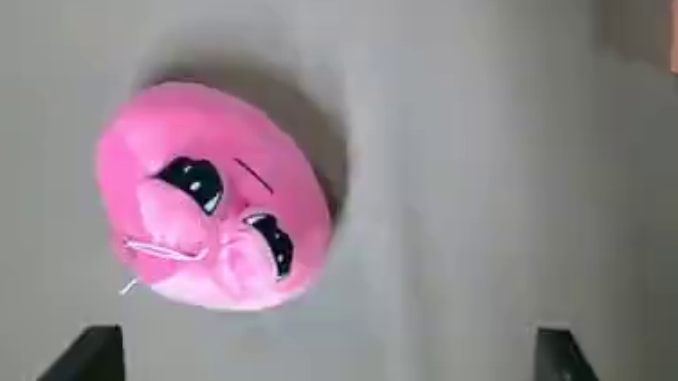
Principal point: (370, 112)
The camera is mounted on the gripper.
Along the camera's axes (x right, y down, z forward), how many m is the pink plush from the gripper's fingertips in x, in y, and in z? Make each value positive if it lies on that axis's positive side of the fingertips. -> -0.091, 0.003, 0.287
